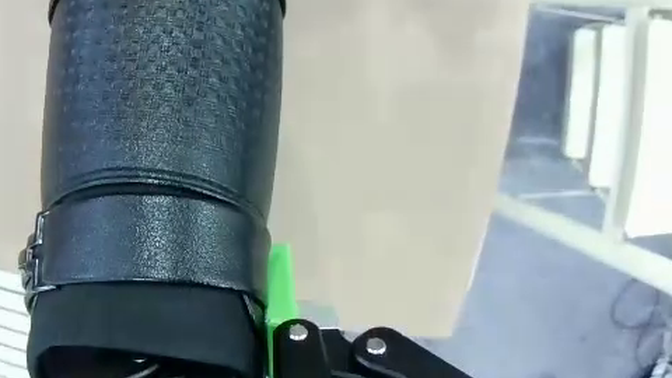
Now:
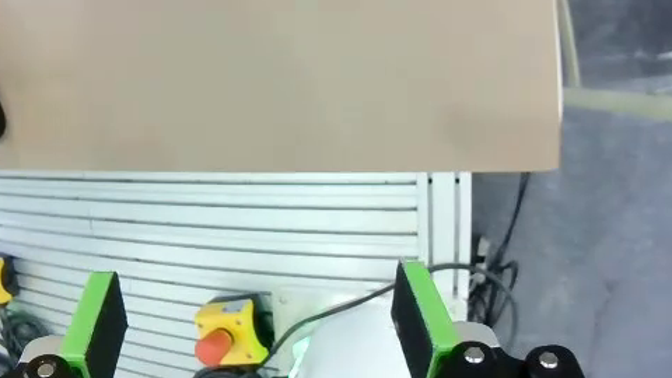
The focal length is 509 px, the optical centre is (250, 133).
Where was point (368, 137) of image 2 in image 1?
hidden
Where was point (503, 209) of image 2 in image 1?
hidden
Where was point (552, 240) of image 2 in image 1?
hidden
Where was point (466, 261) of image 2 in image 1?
hidden
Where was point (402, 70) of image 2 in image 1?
[326, 231]
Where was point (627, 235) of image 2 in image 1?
hidden
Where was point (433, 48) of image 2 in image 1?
[365, 214]
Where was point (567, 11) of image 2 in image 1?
hidden
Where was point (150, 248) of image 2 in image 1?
out of view
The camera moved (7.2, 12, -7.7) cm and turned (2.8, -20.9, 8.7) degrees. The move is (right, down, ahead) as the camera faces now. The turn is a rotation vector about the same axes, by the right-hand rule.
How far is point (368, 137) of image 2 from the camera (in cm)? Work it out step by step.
Same point in image 1: hidden, so can't triangulate
Depth by eye ≈ 41.5 cm
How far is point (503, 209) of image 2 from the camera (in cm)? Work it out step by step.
Same point in image 1: hidden, so can't triangulate
Depth by eye ≈ 117.3 cm
